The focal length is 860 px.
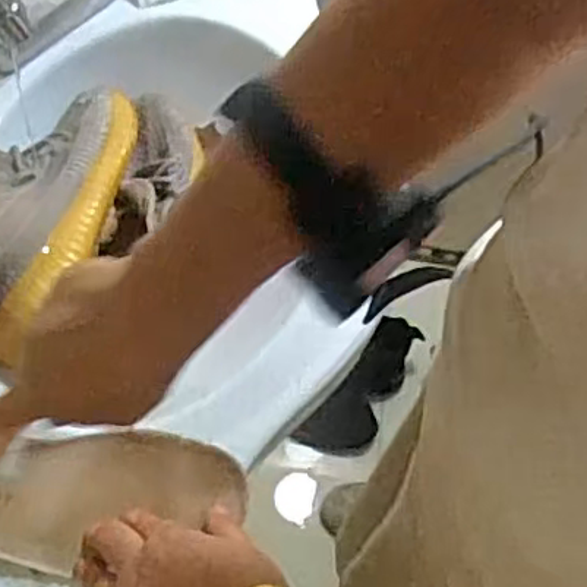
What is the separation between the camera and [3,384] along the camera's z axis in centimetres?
54.4

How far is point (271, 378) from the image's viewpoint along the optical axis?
0.547 m

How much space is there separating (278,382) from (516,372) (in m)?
0.285

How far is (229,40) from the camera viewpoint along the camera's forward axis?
0.708 meters

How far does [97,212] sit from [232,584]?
0.946ft

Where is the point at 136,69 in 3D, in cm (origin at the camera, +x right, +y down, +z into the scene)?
(-13.5, -19.3, 72.1)

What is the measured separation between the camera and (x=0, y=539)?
49.5 centimetres

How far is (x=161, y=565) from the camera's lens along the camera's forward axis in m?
0.429

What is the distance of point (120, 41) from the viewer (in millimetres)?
702

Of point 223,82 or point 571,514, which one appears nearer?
point 571,514

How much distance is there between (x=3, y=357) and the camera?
1.811ft

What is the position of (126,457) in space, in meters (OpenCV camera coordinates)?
(-0.101, 0.099, 0.518)

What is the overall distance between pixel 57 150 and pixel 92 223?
7.6 centimetres

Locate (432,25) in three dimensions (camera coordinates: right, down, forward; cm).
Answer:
(5.2, -10.2, 32.7)

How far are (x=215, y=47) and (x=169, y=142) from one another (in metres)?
0.091

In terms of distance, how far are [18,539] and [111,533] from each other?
0.073 m

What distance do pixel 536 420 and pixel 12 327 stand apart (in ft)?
1.268

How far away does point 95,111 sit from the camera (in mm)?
641

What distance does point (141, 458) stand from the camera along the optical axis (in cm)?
52.0
